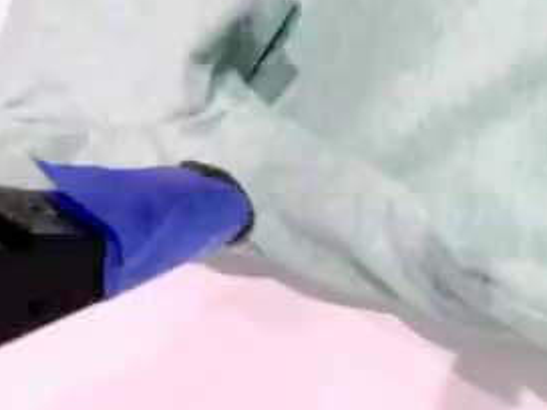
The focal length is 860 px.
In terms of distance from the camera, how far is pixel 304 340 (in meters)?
0.18

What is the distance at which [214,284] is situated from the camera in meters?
0.20

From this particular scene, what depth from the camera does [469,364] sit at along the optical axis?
0.16 meters

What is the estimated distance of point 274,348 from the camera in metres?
0.19

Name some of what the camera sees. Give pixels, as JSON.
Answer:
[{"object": "t-shirt", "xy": [145, 19]}]

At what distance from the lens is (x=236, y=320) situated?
195mm
